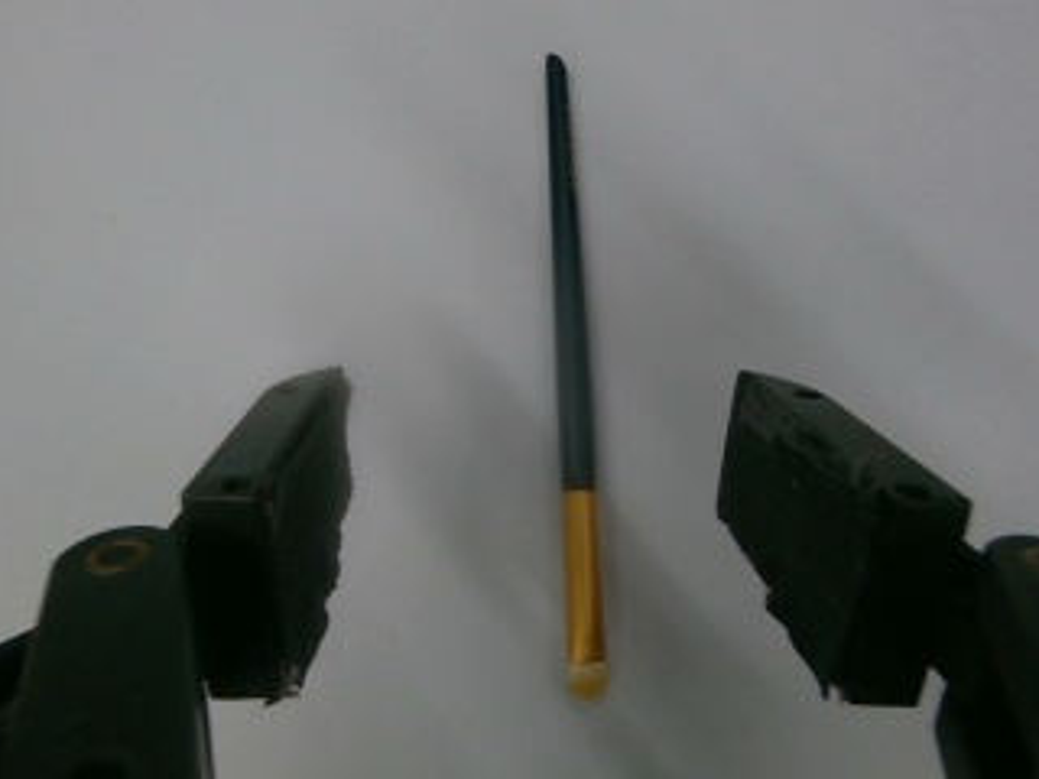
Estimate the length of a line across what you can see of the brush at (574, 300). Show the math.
True size ≈ 14.9 cm
Opposite edges: (566, 72), (588, 698)
Size in the image = √((588 - 566)² + (698 - 72)²) = 626 px
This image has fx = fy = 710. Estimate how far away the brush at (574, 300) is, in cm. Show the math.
Depth = focal length × true size / size in the image = 710 × 14.9 / 626 = 16.9 cm
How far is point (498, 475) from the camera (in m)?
0.16
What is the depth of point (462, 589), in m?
0.16
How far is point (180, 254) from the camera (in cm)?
17.9
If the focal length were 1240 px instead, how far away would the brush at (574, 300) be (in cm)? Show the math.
Depth = focal length × true size / size in the image = 1240 × 14.9 / 626 = 29.5 cm
